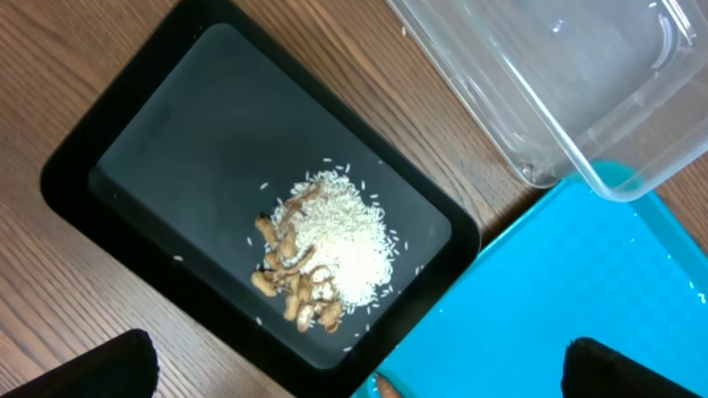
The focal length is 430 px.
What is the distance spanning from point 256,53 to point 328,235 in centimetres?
14.8

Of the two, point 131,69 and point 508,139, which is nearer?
point 131,69

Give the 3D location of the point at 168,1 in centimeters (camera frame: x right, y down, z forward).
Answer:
(-13.9, -14.7, 32.2)

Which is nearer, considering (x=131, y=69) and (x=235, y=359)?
(x=131, y=69)

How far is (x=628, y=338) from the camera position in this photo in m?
0.37

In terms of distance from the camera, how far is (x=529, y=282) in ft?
1.17

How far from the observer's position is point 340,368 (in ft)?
1.16

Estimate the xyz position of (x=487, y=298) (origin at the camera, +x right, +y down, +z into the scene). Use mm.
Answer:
(112, 84, 358)

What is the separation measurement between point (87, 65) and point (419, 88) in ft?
0.83

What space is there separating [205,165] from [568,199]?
0.29m

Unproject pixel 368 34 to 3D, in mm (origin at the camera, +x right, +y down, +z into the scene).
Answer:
(11, -126, 329)

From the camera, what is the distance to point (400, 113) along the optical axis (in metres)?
0.34

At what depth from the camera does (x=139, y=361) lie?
0.09m

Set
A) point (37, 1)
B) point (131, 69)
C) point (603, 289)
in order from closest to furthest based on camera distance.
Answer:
1. point (131, 69)
2. point (37, 1)
3. point (603, 289)

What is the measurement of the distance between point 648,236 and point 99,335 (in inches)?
18.23

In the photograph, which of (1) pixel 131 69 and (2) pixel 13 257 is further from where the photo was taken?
(2) pixel 13 257

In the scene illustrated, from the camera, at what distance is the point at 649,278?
0.36 meters

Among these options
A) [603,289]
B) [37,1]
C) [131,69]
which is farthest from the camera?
[603,289]

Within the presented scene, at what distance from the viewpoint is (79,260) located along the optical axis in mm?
338

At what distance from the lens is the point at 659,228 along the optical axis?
1.155 feet

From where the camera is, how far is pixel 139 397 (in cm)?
8.9

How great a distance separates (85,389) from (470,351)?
0.34 meters

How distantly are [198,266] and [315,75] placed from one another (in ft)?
0.58
